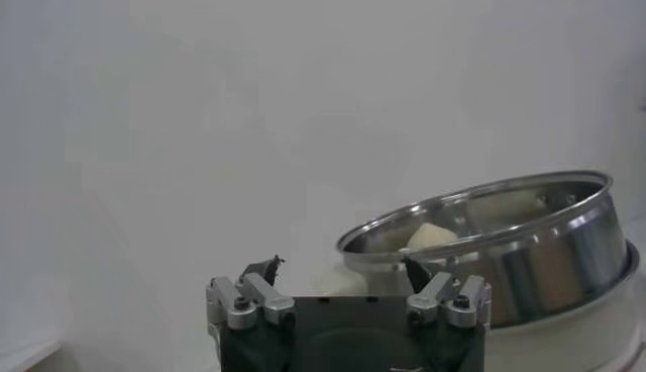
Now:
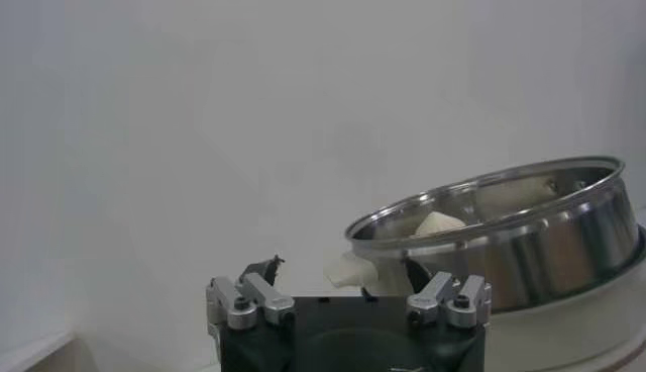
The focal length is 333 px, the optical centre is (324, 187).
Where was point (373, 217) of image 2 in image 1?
[365, 228]
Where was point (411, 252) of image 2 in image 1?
[402, 266]
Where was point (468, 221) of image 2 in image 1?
[460, 233]
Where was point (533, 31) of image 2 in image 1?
[525, 45]
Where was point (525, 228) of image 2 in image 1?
[516, 244]
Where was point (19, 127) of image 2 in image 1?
[9, 132]
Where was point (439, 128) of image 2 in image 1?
[433, 139]
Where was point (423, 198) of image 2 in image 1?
[415, 209]
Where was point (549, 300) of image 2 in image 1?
[539, 317]
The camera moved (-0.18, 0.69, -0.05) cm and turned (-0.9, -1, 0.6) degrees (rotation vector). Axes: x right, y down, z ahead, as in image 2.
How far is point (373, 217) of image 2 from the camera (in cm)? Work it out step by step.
Same point in image 1: (365, 228)
Lens distortion: small
Without the rotation = (365, 228) rotated by (0.9, 1, -0.6) degrees = (371, 222)
Shift in y = 222 - 217 = 5 px, too small to triangulate
Estimated depth ≈ 47.3 cm
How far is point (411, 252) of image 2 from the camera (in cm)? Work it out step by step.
Same point in image 1: (402, 266)
Lens distortion: small
Without the rotation = (402, 266) rotated by (0.9, 1, -0.6) degrees = (409, 260)
Shift in y = 260 - 252 = 8 px, too small to triangulate
Estimated depth ≈ 28.9 cm
